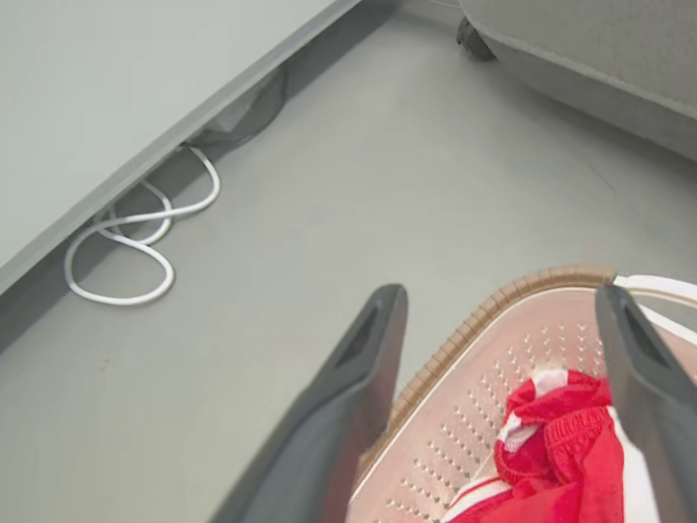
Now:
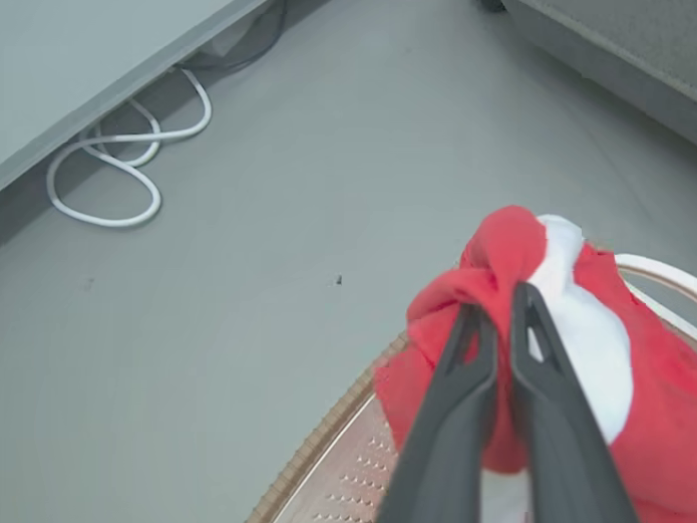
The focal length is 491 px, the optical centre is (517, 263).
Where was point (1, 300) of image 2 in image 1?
[22, 388]
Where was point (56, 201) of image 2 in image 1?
[73, 285]
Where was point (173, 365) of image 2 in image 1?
[190, 440]
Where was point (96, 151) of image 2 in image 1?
[111, 233]
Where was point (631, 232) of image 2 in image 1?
[639, 254]
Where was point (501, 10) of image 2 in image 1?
[492, 58]
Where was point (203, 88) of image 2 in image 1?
[210, 163]
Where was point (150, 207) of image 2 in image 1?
[164, 282]
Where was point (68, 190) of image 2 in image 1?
[85, 273]
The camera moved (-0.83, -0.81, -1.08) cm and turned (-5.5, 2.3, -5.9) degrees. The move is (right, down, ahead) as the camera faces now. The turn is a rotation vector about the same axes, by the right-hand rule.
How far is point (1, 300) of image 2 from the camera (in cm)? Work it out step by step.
Same point in image 1: (22, 388)
Lens distortion: too large to triangulate
Estimated depth: about 46.2 cm
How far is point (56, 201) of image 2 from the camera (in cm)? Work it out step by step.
Same point in image 1: (73, 285)
Lens distortion: too large to triangulate
Estimated depth: about 50.6 cm
